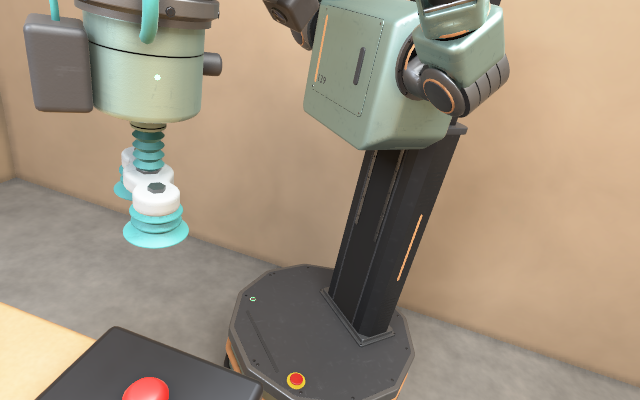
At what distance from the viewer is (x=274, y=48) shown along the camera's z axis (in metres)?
1.399

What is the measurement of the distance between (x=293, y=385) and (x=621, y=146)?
1224 millimetres

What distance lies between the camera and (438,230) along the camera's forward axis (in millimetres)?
1517

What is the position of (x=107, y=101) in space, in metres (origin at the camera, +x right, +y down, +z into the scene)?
(-0.095, -0.044, 0.176)

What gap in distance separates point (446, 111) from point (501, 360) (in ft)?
4.316

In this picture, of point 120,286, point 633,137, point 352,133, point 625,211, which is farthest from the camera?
point 120,286

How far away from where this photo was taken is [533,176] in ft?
4.408

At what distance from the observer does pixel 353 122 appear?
0.765 meters

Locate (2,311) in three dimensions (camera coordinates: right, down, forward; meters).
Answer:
(-0.322, 0.113, 0.399)

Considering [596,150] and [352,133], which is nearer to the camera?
[352,133]

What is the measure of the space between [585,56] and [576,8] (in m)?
0.140

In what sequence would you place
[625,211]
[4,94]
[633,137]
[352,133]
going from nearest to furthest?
[352,133] < [633,137] < [625,211] < [4,94]

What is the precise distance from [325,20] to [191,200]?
1.189m

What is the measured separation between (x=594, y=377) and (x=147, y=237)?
1933 millimetres

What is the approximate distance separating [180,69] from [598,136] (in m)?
1.431

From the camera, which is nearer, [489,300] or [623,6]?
[623,6]

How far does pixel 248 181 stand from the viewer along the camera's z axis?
1.655 m

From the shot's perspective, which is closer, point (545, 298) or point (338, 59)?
point (338, 59)

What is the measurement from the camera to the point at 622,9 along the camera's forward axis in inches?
43.27

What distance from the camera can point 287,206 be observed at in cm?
165.4

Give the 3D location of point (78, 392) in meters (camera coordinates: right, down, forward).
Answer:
(-0.191, 0.152, 0.310)

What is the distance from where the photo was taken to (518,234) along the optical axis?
1440 millimetres

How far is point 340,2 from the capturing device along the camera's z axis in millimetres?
784
